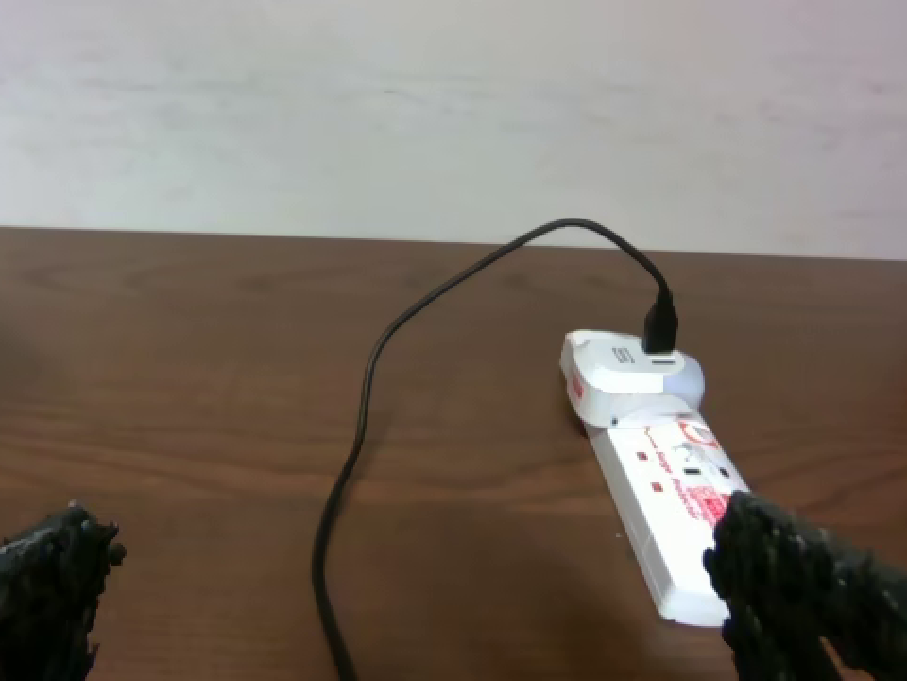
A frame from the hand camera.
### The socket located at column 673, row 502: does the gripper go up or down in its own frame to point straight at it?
down

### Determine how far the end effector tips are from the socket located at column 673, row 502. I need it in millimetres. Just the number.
244

